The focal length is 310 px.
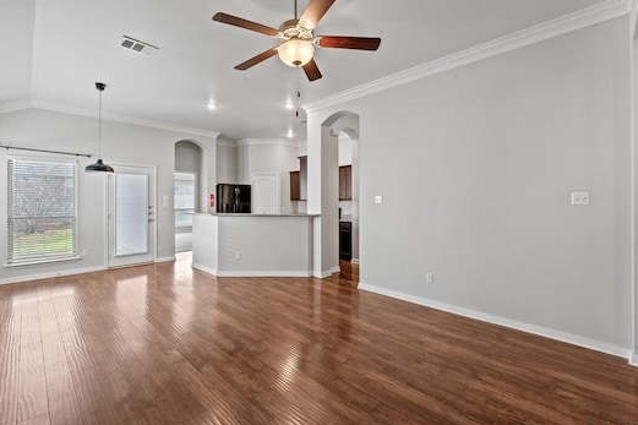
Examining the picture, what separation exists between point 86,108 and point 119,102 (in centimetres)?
85

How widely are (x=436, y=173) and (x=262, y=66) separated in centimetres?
248

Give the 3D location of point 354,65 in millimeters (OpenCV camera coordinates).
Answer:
(428, -1799, 3759)

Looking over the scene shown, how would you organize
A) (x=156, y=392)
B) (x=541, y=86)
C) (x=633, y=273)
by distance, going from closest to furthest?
1. (x=156, y=392)
2. (x=633, y=273)
3. (x=541, y=86)

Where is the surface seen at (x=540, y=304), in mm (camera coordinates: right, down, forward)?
(2138, 882, 3114)

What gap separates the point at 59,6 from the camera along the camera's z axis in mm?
2464

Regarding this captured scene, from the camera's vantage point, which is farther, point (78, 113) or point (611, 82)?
point (78, 113)

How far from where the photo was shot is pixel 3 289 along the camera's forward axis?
449 centimetres

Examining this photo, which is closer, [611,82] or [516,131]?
[611,82]

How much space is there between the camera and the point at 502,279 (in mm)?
3339

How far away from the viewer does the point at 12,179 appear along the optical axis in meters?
4.78

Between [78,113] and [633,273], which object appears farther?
[78,113]

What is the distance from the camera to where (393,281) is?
4283 mm

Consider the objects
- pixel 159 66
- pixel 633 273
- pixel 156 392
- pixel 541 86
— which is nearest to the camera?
pixel 156 392

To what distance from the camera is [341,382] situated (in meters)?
2.29

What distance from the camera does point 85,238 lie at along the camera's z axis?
18.2ft

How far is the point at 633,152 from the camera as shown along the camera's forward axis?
8.34 ft

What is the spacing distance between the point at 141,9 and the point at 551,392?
14.0 feet

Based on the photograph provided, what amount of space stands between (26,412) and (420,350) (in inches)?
112

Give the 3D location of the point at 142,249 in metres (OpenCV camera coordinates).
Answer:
(-3.64, 0.75, 6.33)

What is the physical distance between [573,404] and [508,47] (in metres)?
3.13

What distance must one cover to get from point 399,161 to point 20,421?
13.6ft

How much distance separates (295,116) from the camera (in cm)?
614
